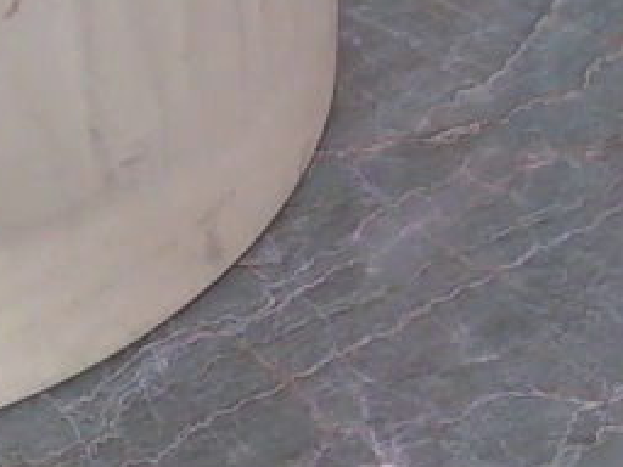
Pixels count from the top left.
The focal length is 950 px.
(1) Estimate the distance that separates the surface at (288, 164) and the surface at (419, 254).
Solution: 3.4 cm
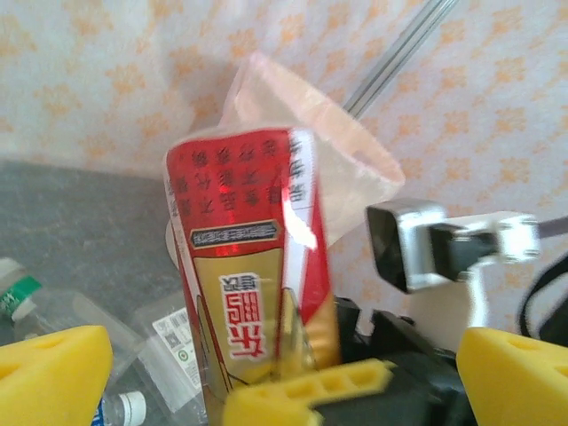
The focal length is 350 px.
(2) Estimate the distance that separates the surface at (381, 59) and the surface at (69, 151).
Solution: 64.0 cm
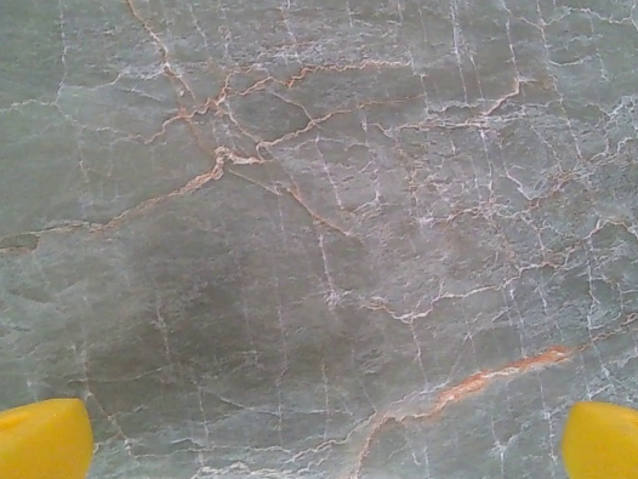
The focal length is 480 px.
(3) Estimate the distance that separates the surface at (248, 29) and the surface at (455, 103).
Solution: 7.1 cm
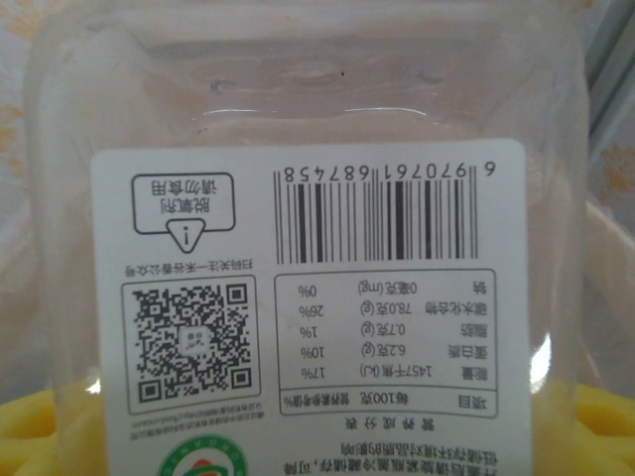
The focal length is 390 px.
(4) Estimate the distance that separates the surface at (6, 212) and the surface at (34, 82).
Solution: 13.1 cm
